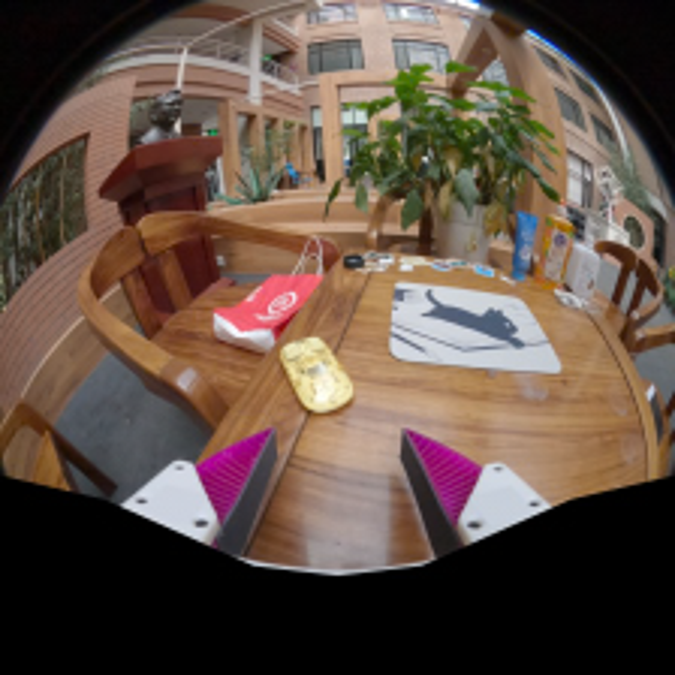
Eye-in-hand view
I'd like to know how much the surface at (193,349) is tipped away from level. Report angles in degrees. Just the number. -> 3
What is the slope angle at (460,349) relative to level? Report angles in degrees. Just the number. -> 1
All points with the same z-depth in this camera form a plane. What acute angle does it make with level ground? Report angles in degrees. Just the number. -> 53
